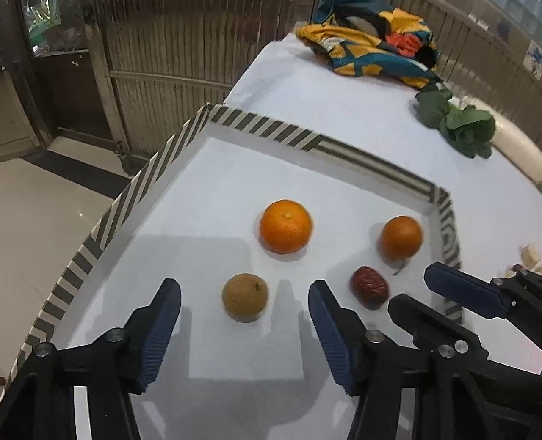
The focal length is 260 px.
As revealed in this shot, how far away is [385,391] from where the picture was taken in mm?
54

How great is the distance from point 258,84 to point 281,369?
331 mm

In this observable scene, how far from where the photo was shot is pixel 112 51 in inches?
25.66

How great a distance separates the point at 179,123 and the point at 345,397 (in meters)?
0.963

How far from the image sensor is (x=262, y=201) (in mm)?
193

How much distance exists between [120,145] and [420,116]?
118.0cm

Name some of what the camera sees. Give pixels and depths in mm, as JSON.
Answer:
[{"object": "striped tray", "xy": [145, 184], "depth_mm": 156}, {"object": "larger orange", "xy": [286, 226], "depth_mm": 154}, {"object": "brown round fruit", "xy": [244, 297], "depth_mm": 130}]

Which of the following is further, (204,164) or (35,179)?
(35,179)

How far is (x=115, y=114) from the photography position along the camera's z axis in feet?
2.910

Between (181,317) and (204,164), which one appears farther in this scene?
(204,164)

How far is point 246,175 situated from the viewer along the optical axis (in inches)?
8.11

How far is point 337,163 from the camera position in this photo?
0.685 feet

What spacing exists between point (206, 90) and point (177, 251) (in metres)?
0.727

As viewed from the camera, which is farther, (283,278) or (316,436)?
(283,278)

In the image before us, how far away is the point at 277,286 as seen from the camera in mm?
158

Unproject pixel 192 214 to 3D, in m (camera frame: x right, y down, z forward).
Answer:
(-0.055, -0.004, 0.178)

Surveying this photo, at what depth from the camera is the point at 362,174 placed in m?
0.208

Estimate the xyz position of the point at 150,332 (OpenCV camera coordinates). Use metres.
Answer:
(-0.040, 0.039, 0.076)
